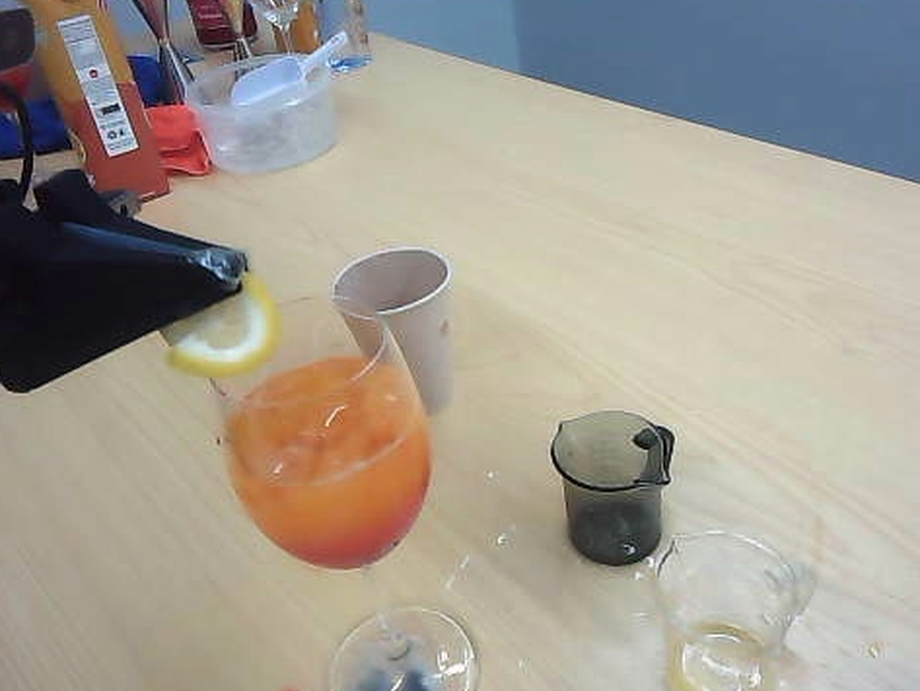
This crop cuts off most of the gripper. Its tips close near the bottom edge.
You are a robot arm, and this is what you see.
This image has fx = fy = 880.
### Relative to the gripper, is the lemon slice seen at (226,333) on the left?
yes

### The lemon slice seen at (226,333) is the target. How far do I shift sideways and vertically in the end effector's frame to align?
Move the gripper 0.09 m left and 0.09 m down.

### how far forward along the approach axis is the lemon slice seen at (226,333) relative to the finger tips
Approximately 0.22 m.

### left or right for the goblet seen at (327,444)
Looks like left.

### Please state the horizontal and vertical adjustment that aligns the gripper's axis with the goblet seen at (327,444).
Aligning the claw with the goblet seen at (327,444) in the end effector's frame takes 0.05 m left and 0.11 m down.

